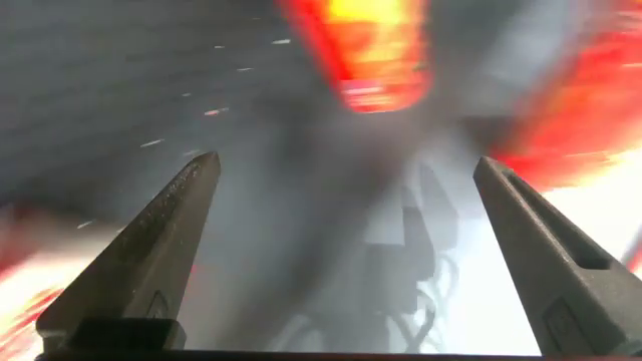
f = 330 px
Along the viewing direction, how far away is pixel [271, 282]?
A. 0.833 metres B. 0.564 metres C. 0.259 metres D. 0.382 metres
C. 0.259 metres

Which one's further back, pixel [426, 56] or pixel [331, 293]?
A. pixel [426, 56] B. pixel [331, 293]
A. pixel [426, 56]

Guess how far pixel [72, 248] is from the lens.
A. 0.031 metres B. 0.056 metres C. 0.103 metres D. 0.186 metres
D. 0.186 metres

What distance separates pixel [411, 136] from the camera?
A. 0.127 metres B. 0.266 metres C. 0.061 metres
B. 0.266 metres

